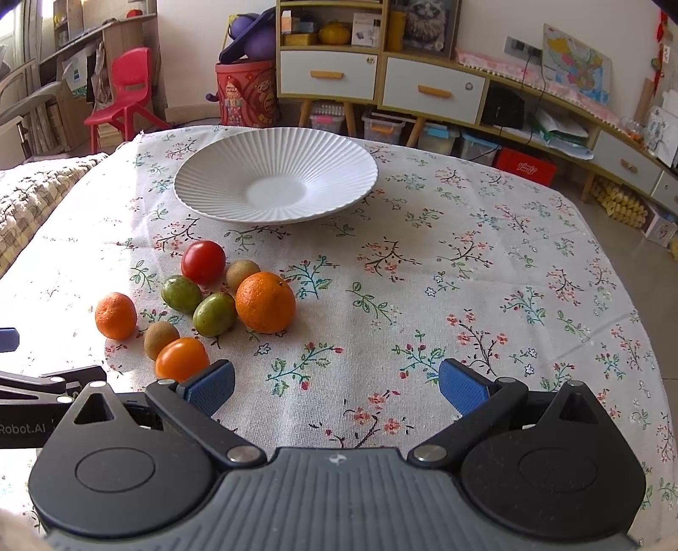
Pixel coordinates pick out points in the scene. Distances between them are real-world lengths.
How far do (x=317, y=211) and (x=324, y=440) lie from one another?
0.180 meters

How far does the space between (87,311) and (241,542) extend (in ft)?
0.905

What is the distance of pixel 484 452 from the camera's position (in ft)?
0.171

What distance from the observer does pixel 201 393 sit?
9.3 cm

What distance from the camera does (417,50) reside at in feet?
3.289

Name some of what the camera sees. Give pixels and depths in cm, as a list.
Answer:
- white plate (275, 148): 36.3 cm
- flowered tabletop (465, 296): 25.5 cm
- red chair (127, 93): 102.2 cm

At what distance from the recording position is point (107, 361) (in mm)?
186

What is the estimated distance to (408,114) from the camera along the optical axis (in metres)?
1.086

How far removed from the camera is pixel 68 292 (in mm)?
225

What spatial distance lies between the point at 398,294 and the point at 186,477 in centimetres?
22.4

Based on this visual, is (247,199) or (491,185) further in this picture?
(491,185)

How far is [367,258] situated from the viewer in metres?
0.275

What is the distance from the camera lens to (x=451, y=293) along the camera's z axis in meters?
0.256

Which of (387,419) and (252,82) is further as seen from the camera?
(252,82)

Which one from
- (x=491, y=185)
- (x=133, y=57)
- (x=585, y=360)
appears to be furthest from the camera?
(x=133, y=57)

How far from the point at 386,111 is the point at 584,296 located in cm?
108.9

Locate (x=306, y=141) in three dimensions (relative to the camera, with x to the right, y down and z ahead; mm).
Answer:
(-37, -184, 366)

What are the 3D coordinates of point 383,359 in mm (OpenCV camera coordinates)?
(32, 49, 211)
